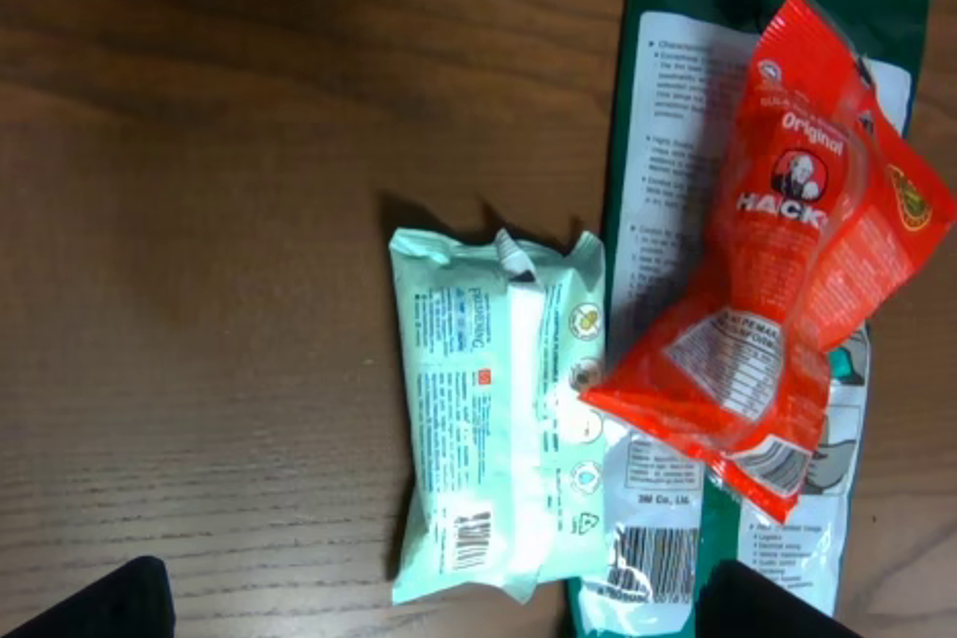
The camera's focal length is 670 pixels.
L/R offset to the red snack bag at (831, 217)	13.0 centimeters right
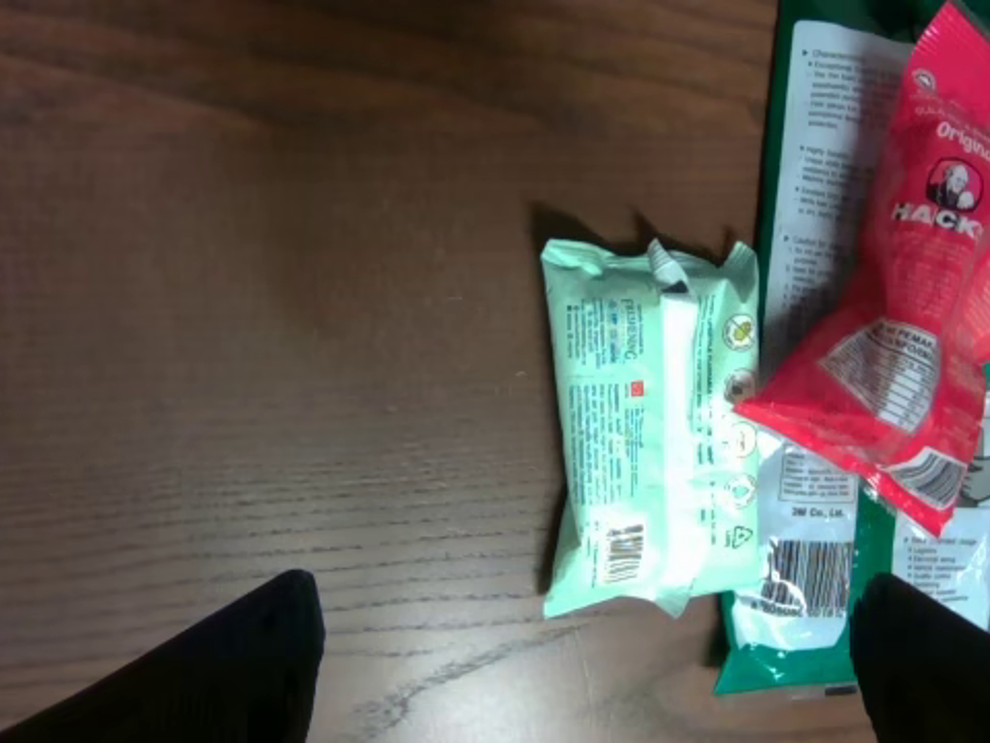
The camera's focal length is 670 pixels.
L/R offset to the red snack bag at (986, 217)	12.9 centimeters right
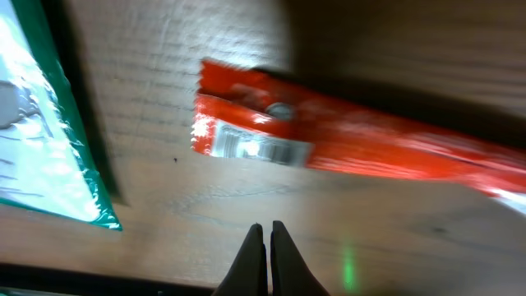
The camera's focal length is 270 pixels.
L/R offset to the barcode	0.7 centimeters left
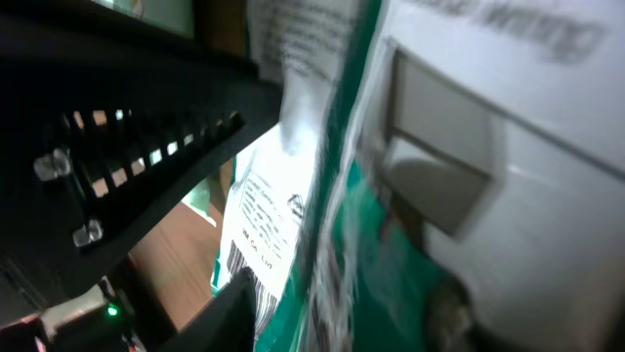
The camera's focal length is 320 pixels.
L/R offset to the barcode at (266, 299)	1.7 centimeters left
